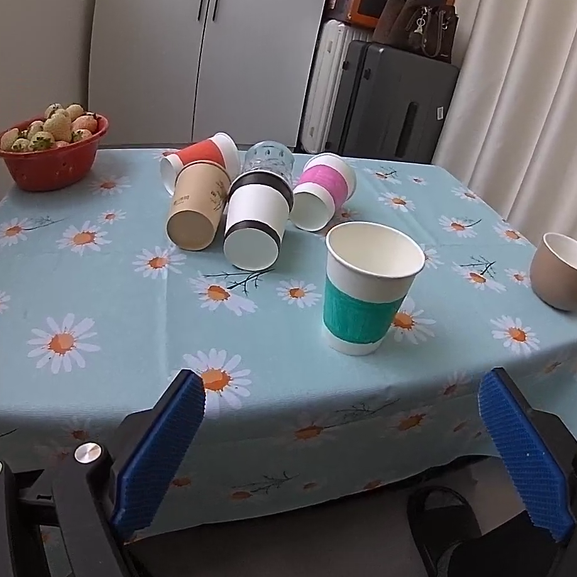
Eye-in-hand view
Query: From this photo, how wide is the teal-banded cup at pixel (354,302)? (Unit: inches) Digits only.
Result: 2.4
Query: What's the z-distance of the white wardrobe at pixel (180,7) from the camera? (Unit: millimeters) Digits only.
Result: 1217
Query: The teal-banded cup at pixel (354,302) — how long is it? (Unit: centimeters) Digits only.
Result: 10.5
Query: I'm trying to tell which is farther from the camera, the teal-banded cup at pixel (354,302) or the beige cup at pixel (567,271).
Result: beige cup
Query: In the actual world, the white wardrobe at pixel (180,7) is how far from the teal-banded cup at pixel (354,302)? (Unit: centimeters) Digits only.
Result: 159.8
